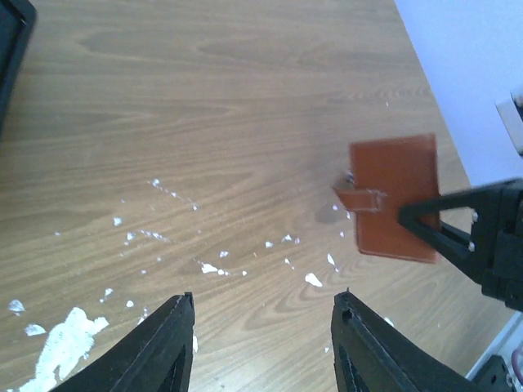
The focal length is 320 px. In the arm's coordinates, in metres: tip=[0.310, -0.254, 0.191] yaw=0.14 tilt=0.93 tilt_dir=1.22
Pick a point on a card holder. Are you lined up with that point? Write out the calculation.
Card holder: pixel (395, 171)
Where the gripper would land if lowered vertically: (137, 314)
Error right in the picture: about 0.174 m
Error up in the picture: about 0.112 m
Picture right, in the arm's axes = (cos(yaw), sin(yaw)) = (cos(0.14), sin(0.14)) = (0.990, 0.140)
Picture up, in the arm's axes = (-sin(yaw), cos(yaw)) = (-0.140, 0.990)
Move = error right * picture right + error up * picture up = 0.174 * (0.990, 0.140) + 0.112 * (-0.140, 0.990) = (0.157, 0.135) m
Goal = tip + move = (0.310, -0.254) + (0.157, 0.135) = (0.467, -0.119) m
Distance to move = sqrt(0.157^2 + 0.135^2) = 0.207 m
Lined up (within 0.02 m)? 0.207 >= 0.02, so no
